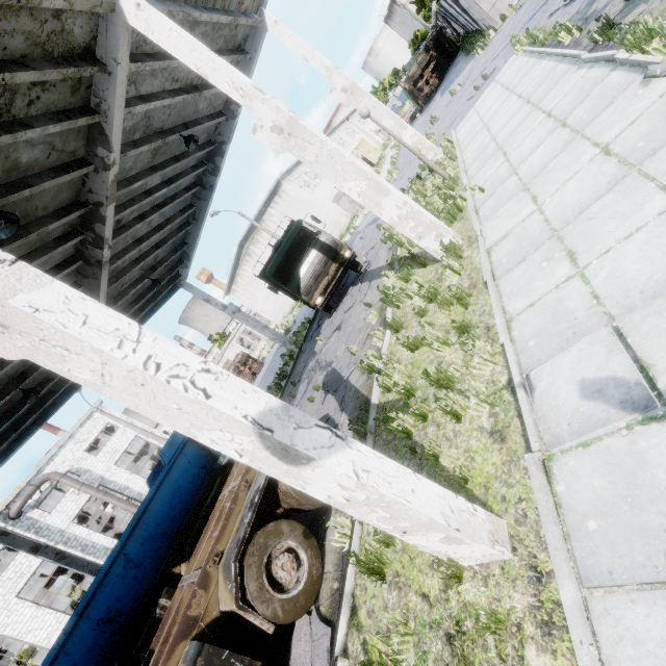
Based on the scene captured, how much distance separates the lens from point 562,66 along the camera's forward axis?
24.8 ft

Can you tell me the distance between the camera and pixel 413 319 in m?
7.29

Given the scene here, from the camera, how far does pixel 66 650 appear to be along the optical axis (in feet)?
21.5

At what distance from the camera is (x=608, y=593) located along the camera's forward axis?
7.13 feet

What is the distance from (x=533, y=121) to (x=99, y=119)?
9.42 metres

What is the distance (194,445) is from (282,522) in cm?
583

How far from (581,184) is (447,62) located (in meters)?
36.2

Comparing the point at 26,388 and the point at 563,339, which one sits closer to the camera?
the point at 563,339

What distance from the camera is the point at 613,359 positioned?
2.89 meters

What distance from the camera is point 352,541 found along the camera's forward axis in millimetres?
4688

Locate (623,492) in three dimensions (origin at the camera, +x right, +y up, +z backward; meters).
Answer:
(2.08, -1.14, -2.38)

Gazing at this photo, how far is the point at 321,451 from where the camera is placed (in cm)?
248

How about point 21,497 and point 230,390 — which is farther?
point 21,497

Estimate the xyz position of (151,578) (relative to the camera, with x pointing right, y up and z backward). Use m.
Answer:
(-4.45, -6.00, -8.16)

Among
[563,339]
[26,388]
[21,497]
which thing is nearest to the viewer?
[563,339]

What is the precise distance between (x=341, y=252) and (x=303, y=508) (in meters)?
10.6

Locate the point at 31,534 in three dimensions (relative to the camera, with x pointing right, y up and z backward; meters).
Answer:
(-20.91, -13.97, -23.11)

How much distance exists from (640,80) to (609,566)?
247 inches

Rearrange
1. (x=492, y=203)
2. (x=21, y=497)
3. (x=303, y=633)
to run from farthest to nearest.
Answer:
(x=21, y=497) > (x=492, y=203) > (x=303, y=633)

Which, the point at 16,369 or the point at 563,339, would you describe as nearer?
the point at 563,339

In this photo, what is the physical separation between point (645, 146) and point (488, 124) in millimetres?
7543

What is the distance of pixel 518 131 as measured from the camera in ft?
25.4

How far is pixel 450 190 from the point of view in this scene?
892 cm
